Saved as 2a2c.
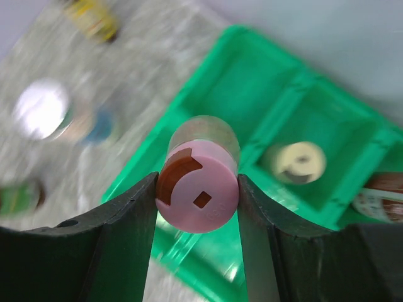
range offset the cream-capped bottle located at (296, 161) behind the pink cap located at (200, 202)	14.2 centimetres
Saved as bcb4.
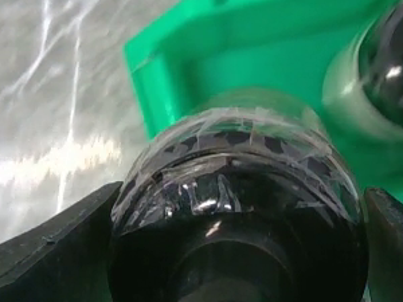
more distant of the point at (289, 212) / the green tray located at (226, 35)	the green tray located at (226, 35)
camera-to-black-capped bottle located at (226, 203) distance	11.4 centimetres
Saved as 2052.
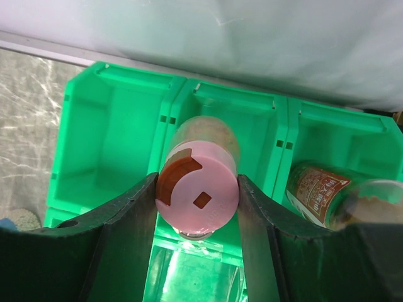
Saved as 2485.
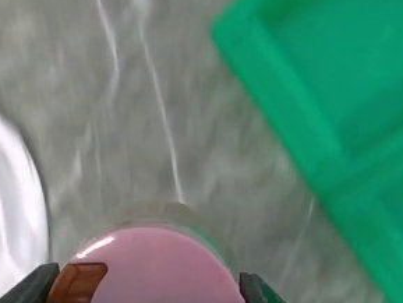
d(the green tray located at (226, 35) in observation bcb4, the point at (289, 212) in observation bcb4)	18.1 centimetres
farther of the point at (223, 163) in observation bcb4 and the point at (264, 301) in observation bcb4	the point at (223, 163) in observation bcb4
